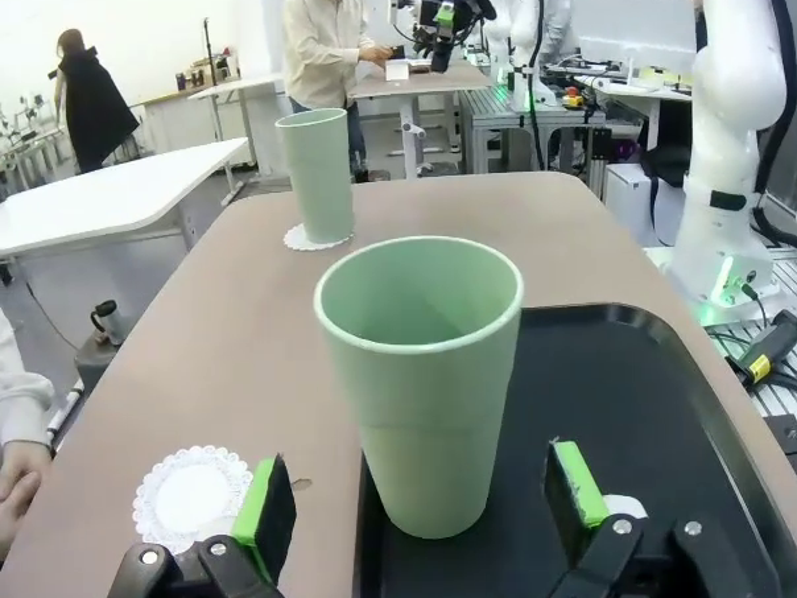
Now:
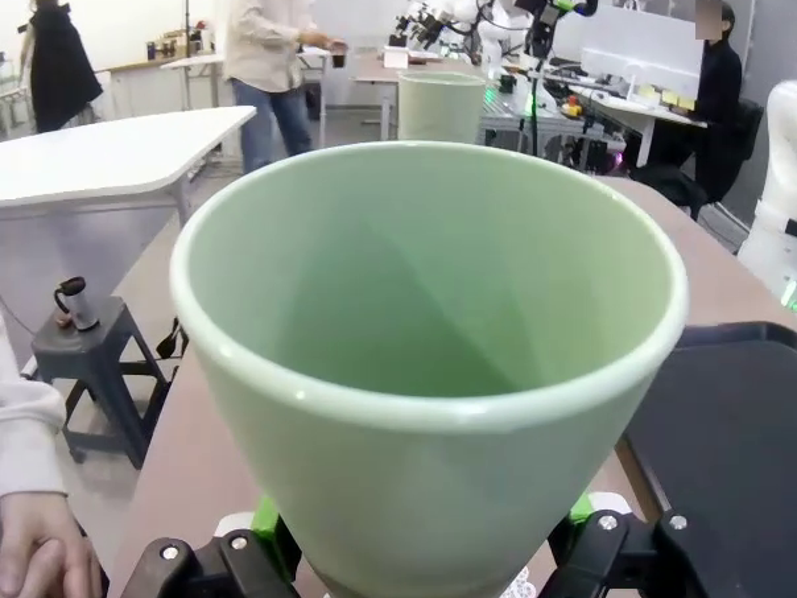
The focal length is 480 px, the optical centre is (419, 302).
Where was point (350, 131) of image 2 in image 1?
[387, 139]
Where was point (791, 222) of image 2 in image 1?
[715, 194]
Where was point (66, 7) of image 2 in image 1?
[93, 50]
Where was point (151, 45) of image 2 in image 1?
[180, 76]
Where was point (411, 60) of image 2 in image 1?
[412, 69]
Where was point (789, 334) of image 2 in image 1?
[637, 313]
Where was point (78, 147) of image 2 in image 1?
[96, 191]
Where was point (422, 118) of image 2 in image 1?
[293, 156]
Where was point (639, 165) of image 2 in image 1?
[649, 149]
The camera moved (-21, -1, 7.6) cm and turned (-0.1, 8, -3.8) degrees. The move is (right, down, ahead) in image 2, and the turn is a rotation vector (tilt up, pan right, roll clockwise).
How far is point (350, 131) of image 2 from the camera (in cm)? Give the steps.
In image 1: (387, 139)
Lens distortion: too large to triangulate
Estimated depth: about 422.0 cm
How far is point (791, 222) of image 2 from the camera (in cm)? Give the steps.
In image 1: (715, 194)
Lens distortion: too large to triangulate
Estimated depth: about 55.7 cm
